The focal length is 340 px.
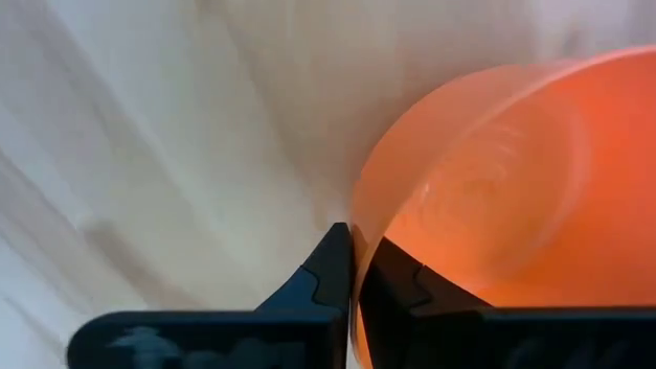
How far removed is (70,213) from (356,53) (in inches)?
4.76

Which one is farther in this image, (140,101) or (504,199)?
(504,199)

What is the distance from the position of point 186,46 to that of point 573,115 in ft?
0.433

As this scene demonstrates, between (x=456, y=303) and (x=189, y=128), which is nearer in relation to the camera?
(x=456, y=303)

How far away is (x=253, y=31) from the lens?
0.106 meters

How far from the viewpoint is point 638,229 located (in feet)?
0.398

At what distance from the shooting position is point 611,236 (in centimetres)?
12.7

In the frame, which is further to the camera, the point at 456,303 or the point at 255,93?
the point at 255,93

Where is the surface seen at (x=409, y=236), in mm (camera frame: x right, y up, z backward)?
(32, -21, -134)

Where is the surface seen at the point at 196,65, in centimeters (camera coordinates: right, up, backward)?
(-4.3, 3.8, -10.9)

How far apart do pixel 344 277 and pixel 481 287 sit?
99mm

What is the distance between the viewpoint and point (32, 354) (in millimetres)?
155

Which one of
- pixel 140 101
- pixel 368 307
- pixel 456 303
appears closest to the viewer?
pixel 456 303

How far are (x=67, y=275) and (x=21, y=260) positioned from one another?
0.057ft

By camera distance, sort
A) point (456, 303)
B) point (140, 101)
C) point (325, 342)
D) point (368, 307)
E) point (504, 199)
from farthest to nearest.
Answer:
point (504, 199)
point (140, 101)
point (368, 307)
point (456, 303)
point (325, 342)

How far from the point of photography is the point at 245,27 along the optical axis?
0.347ft

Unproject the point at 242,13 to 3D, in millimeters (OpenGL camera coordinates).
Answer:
(-26, 53, -104)

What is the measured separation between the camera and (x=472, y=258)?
0.142 metres

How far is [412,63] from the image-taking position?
11.4cm

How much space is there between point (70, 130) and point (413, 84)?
11.8 centimetres

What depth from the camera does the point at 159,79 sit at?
0.110 metres

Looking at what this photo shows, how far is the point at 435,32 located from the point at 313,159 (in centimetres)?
5.9

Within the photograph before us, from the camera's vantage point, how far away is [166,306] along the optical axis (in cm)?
14.9
